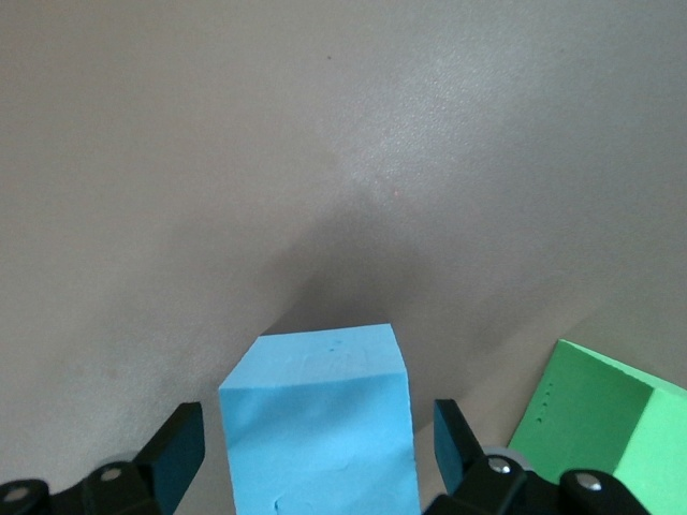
Counting items across the picture from one side, which side, left or right, should you count from for the light blue block near (316, 402) to be counted before the green block near (599, 413)?
Answer: Left.
With 12 o'clock as straight ahead, which is closer to the direction of the green block near (599, 413) for a viewer in front of the camera looking back at it: 3 o'clock or 9 o'clock?
Answer: 9 o'clock.
